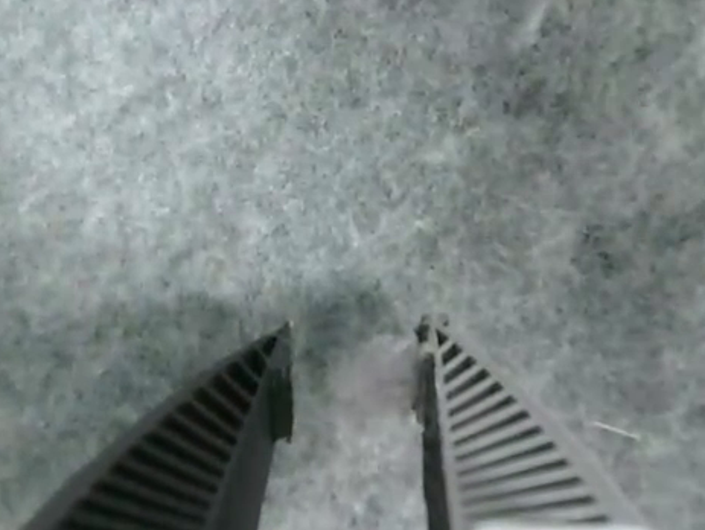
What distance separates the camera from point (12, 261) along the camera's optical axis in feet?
0.484

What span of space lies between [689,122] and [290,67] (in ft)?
0.267

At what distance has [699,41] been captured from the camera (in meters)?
0.138

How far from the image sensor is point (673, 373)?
0.136 m

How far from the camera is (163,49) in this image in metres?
0.147

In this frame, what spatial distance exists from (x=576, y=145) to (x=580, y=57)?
18 mm

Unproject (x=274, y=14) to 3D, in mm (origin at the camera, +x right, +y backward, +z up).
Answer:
(-17, -145, 54)

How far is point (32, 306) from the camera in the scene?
147 millimetres

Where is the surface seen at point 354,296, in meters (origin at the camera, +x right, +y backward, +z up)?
(0.000, -0.142, -0.006)

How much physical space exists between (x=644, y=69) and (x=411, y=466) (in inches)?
3.63

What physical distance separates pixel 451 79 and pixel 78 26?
83mm

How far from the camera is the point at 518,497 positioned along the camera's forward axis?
0.283ft

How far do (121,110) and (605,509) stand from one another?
0.120 metres

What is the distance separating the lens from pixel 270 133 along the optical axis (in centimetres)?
14.4

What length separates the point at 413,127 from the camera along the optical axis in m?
0.142

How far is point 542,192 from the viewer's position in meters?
0.139

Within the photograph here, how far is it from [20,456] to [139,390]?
29mm

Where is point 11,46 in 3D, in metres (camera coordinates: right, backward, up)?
(-0.076, -0.150, 0.049)
